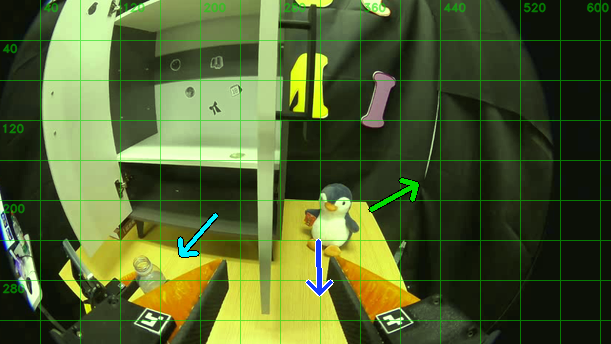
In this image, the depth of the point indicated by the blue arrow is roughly 50 cm.
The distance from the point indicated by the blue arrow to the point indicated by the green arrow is 95 cm.
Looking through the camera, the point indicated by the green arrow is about 117 cm away.
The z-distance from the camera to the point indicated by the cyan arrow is 57 cm.
